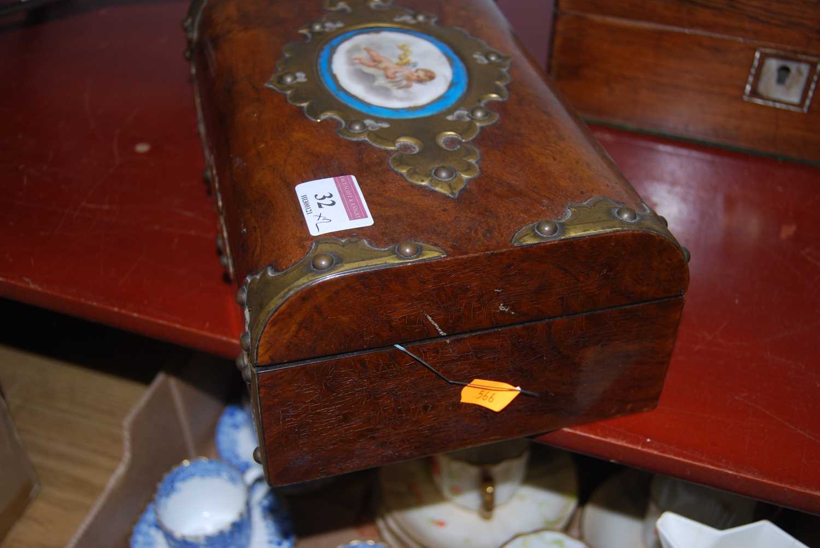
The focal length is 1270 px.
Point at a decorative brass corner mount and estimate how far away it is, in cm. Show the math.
Pixel: (316, 271)
Edge pixels: (244, 310), (436, 247)
Size in pixels = √((436 − 244)² + (310 − 247)²) = 202 px
Actual size ≈ 7.9 cm
Depth = focal length × actual size / size in pixels = 1270 × 7.9 / 202 = 49.7 cm
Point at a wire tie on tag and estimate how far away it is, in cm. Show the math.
Pixel: (458, 382)
Edge pixels: (394, 346), (539, 396)
Size in pixels = √((539 − 394)² + (396 − 346)²) = 153 px
Actual size ≈ 6.3 cm
Depth = focal length × actual size / size in pixels = 1270 × 6.3 / 153 = 52.3 cm
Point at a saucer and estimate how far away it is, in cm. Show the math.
Pixel: (544, 541)
Edge pixels: (501, 547), (585, 544)
Size in pixels = √((585 − 501)² + (547 − 544)²) = 84 px
Actual size ≈ 4.3 cm
Depth = focal length × actual size / size in pixels = 1270 × 4.3 / 84 = 65.0 cm
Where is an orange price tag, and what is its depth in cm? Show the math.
Pixel: (490, 394)
Edge pixels: (462, 392), (517, 395)
Size in pixels = √((517 − 462)² + (395 − 392)²) = 55 px
Actual size ≈ 2.4 cm
Depth = focal length × actual size / size in pixels = 1270 × 2.4 / 55 = 55.4 cm
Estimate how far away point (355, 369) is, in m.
0.521
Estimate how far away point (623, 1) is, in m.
0.698
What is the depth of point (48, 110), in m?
0.756
